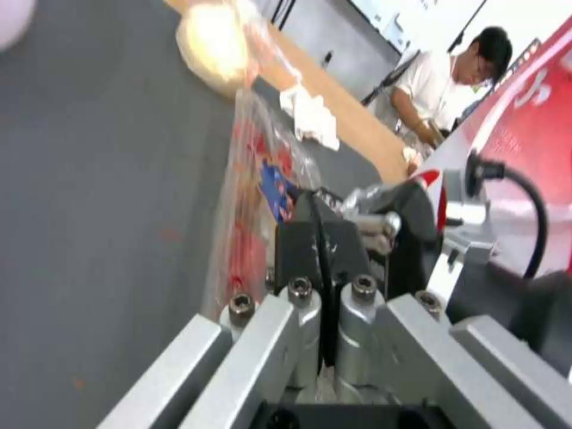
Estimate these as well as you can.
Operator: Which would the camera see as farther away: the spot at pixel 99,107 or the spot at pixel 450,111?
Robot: The spot at pixel 450,111.
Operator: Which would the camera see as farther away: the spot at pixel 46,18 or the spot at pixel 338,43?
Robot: The spot at pixel 338,43.
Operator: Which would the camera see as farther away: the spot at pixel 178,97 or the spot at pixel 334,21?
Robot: The spot at pixel 334,21.
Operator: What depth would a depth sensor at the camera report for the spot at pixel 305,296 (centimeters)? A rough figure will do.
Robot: Around 9 cm.
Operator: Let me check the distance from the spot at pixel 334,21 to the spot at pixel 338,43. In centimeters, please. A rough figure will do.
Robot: Around 17 cm.
